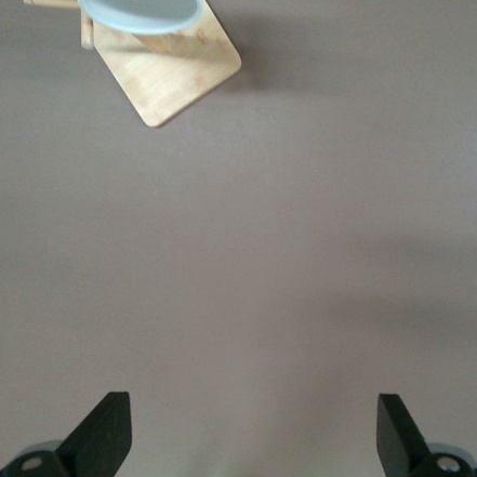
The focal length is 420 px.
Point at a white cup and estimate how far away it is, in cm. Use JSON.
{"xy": [141, 14], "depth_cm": 36.0}
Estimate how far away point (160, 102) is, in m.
0.580
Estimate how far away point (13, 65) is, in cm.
58.9
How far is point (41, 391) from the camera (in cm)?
68.3
